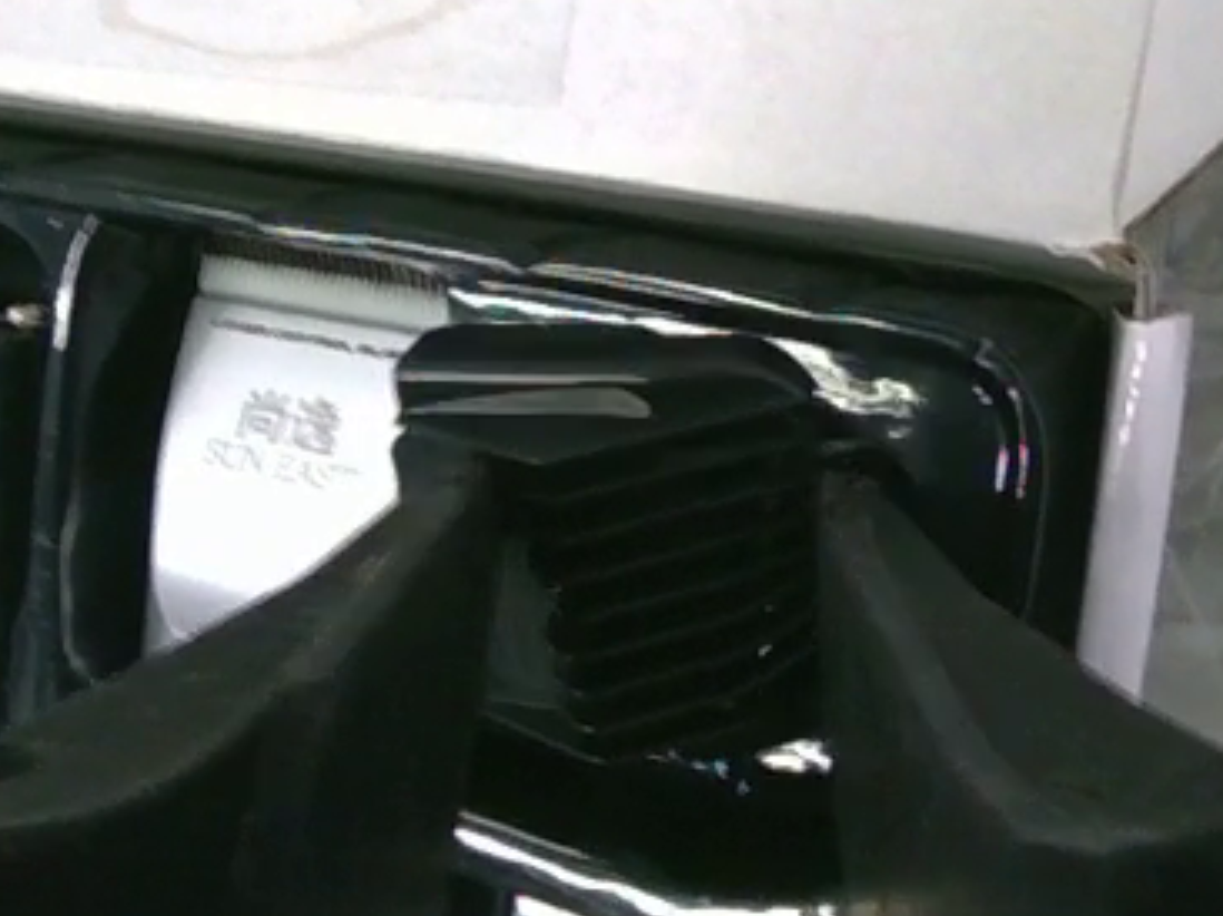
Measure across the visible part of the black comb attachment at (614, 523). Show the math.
Actual span ≈ 4.5 cm
Opposite edges: (614, 325), (614, 757)
Span in pixels = 757 - 325 = 432 px
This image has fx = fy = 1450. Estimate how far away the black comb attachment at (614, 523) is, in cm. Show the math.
Depth = focal length * actual span / span in pixels = 1450 * 4.5 / 432 = 15.1 cm
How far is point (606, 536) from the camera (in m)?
0.142
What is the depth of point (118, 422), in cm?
18.2
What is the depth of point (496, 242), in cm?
15.8
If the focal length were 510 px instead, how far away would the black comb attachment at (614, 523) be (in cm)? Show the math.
Depth = focal length * actual span / span in pixels = 510 * 4.5 / 432 = 5.3 cm
